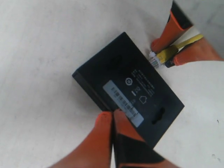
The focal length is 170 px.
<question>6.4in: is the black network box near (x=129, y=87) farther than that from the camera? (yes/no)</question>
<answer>no</answer>
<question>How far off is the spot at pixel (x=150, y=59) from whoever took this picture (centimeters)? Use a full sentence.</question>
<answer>From where the picture was taken, the spot at pixel (x=150, y=59) is about 16.7cm away.</answer>
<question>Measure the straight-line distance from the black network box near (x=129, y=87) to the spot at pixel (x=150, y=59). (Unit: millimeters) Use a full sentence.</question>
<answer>The distance from the black network box near (x=129, y=87) to the spot at pixel (x=150, y=59) is 51mm.</answer>
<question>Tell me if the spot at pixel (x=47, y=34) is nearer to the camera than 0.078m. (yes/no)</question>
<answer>no</answer>
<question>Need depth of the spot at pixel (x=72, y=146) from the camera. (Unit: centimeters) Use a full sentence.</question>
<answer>The spot at pixel (x=72, y=146) is at a depth of 12.9cm.</answer>
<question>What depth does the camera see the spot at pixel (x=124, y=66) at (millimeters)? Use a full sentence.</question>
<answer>Looking through the camera, the spot at pixel (x=124, y=66) is about 132mm away.</answer>
